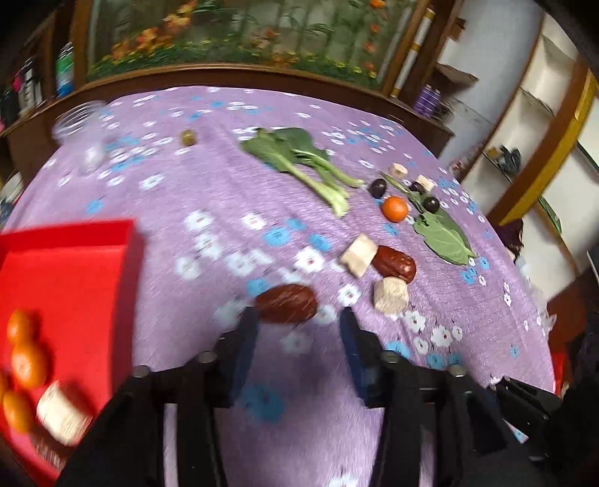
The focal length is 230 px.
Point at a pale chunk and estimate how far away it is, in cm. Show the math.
Location: (360, 252)
Edge pixels: (348, 269), (372, 241)
Size in the image = sqrt((372 - 348)^2 + (269 - 241)^2) = 37 px
Physical size: about 3.3 cm
Depth = focal length * physical size / size in the image = 230 * 3.3 / 37 = 20.5 cm
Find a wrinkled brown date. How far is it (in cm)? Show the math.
Location: (288, 303)
Edge pixels: (255, 305), (316, 302)
Size in the image = sqrt((316 - 255)^2 + (305 - 302)^2) = 61 px
Physical size: about 4.1 cm
Depth = focal length * physical size / size in the image = 230 * 4.1 / 61 = 15.5 cm
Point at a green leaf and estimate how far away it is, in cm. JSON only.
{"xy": [444, 241], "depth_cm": 27.3}
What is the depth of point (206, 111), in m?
0.349
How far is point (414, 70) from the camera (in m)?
1.044
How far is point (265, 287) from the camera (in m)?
0.176
